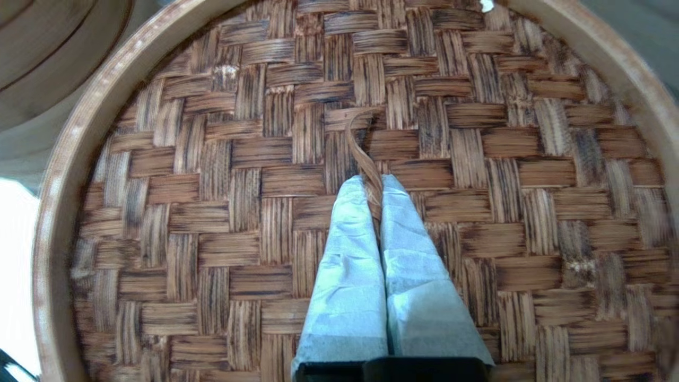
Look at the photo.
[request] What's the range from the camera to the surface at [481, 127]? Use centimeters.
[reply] 15.4
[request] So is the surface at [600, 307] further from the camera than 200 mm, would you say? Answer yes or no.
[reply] No.
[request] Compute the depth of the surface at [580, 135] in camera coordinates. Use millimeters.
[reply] 149
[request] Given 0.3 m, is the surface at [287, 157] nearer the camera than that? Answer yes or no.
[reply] Yes.
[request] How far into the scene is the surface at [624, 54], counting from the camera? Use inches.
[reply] 5.9
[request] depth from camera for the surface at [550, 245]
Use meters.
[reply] 0.140
